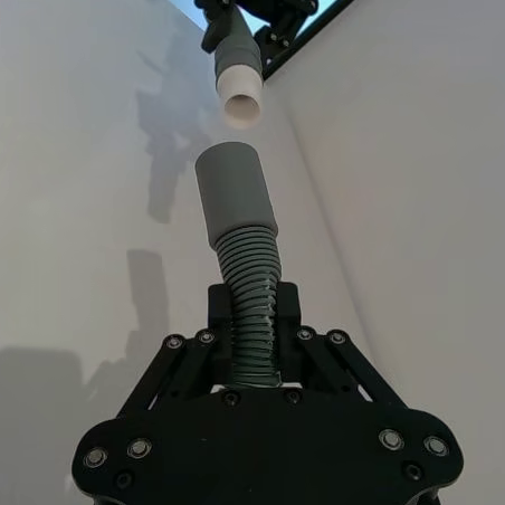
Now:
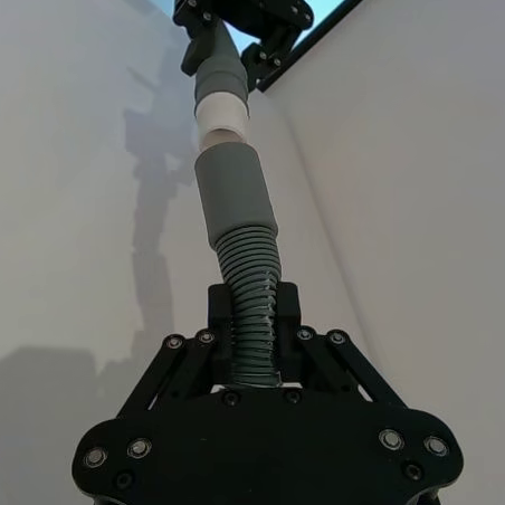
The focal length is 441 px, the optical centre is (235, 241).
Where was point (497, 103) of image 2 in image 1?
[488, 90]
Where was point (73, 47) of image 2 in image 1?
[88, 31]
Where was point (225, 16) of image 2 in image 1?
[240, 1]
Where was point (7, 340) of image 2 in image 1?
[43, 284]
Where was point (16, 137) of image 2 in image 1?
[41, 111]
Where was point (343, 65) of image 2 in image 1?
[342, 55]
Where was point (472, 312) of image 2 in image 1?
[461, 286]
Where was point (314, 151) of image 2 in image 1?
[313, 138]
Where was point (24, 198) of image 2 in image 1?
[50, 165]
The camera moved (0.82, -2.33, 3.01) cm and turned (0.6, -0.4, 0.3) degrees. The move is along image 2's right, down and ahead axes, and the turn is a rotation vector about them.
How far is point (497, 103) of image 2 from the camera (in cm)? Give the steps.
Same point in image 1: (488, 90)
Lens distortion: small
Corrected for the turn = (488, 90) rotated by (-0.6, 0.4, -0.3) degrees = (490, 93)
Shift in y = 93 - 103 = -10 px
Pixels from centre = 93 - 241 = -148 px
Depth = (focal length * move down - pixels from centre * move ahead) / shift = (441 * (-2.33) - (-148) * 3.01) / (-10) = (-1027.53 - (-445.48)) / (-10) = -582.05 / (-10) = 58.2 cm
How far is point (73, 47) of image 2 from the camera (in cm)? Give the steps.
Same point in image 1: (88, 31)
Lens distortion: small
Corrected for the turn = (88, 31) rotated by (-0.6, 0.4, -0.3) degrees = (91, 38)
Shift in x = 91 - 73 = 18 px
Pixels from centre = 91 - 235 = -144 px
Depth = (focal length * move right - pixels from centre * move ahead) / shift = (441 * 0.82 - (-144) * 3.01) / 18 = (361.62 - (-433.44)) / 18 = 795.06 / 18 = 44.2 cm
